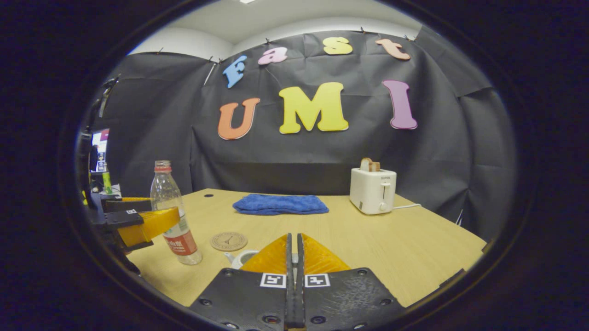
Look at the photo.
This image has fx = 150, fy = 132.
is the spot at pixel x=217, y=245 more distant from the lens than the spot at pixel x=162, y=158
Nope
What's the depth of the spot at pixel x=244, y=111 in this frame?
Approximately 80.1 cm
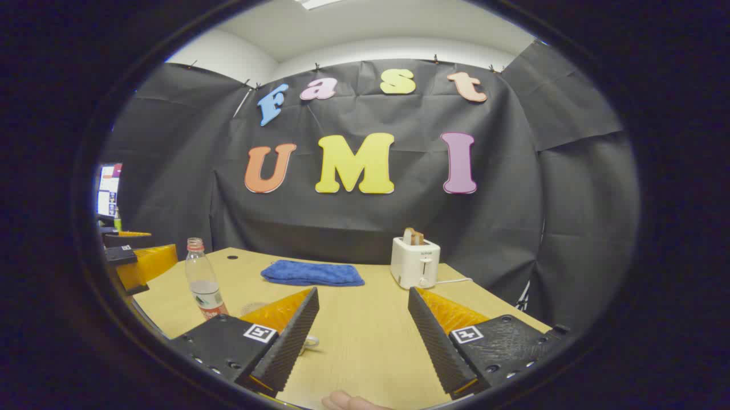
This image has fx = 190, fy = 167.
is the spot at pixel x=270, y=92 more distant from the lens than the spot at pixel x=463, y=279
Yep
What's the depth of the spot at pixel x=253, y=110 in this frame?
Approximately 83.2 cm
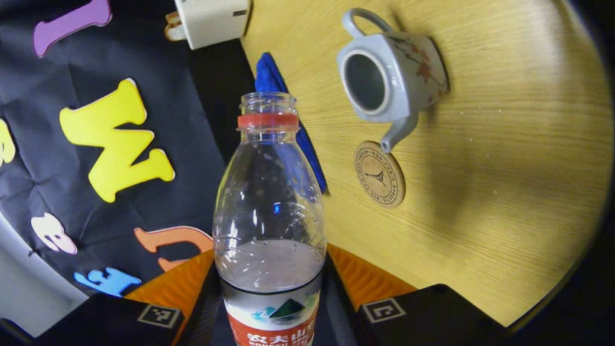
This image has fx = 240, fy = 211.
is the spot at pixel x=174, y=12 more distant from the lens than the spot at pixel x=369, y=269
Yep
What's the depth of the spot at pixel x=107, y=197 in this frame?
Approximately 55.3 cm
